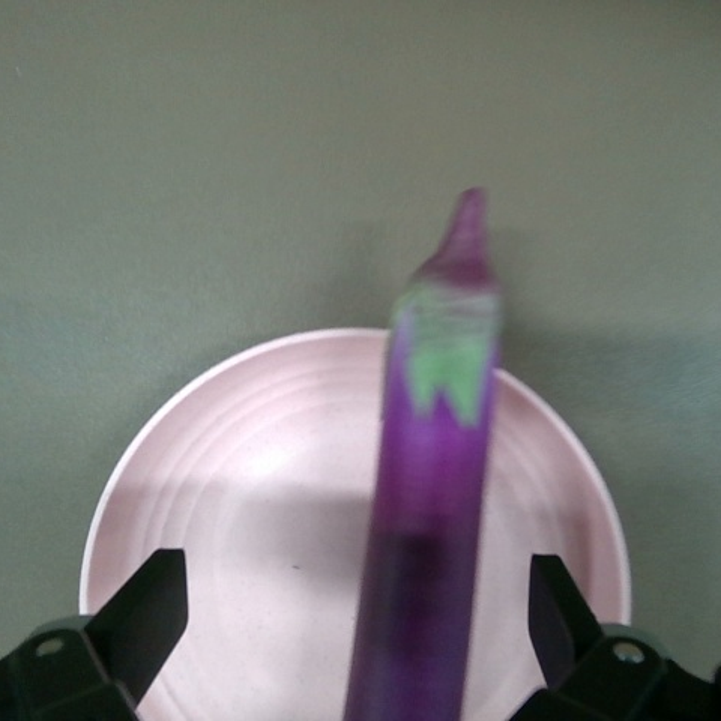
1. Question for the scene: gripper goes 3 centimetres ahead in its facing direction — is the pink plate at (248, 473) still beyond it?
Yep.
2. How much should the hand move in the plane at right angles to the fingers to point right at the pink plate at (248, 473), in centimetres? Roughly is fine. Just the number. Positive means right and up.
[-5, 1]
